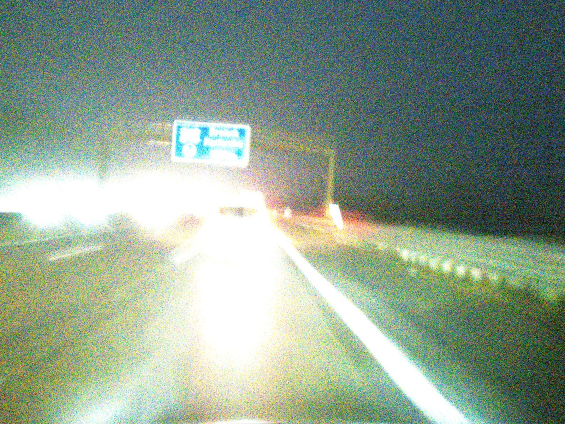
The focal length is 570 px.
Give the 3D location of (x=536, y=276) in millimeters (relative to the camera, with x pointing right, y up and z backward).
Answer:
(4471, -1081, -10166)

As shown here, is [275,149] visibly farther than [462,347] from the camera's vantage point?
Yes

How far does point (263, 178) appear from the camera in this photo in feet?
152

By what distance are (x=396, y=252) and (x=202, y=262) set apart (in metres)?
7.90

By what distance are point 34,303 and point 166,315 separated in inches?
101

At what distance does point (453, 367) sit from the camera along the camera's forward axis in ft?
19.5

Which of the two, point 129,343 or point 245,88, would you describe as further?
point 245,88

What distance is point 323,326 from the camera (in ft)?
25.5

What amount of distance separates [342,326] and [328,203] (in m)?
38.7

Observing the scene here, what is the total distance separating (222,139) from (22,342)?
39927mm

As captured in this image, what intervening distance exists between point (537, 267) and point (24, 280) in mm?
10033

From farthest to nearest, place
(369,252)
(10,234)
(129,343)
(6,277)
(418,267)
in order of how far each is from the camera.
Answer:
(10,234), (369,252), (418,267), (6,277), (129,343)

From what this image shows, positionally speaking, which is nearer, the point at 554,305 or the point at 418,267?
the point at 554,305

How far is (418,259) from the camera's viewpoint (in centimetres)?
1697

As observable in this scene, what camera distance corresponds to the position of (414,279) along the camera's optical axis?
13255 millimetres

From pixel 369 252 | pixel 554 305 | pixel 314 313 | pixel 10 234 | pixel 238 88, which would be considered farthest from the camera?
pixel 238 88

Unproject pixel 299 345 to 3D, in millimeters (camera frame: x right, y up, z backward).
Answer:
(197, -1486, -6694)

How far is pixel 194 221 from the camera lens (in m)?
14.3

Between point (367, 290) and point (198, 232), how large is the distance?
16.5ft

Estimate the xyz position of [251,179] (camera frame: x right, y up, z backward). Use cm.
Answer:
(-250, 249, -4587)

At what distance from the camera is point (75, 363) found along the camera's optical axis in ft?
18.4

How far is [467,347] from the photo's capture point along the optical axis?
265 inches

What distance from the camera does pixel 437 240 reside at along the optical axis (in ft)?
50.9
